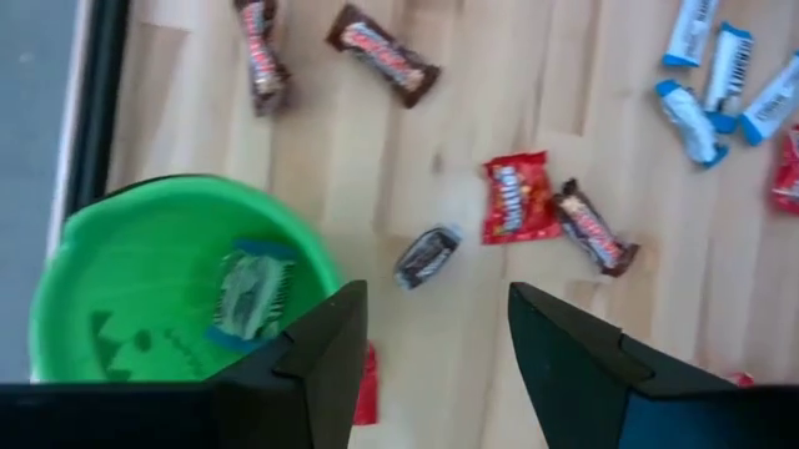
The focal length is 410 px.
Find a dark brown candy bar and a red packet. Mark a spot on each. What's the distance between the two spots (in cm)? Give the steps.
Dark brown candy bar: pixel (358, 38), depth ≈ 32.4 cm
Red packet: pixel (519, 220), depth ≈ 34.7 cm
Difference across the image ≈ 20.0 cm
Depth difference = 34.7 − 32.4 = 2.3 cm
Straight-line distance = √(difference across the image² + depth difference²) = √(20.0² + 2.3²) = 20.1 cm
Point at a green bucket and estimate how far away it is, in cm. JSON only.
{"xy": [131, 281], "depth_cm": 26.3}
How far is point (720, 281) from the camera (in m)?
0.368
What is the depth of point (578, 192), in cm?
33.7
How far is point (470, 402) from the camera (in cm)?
35.9
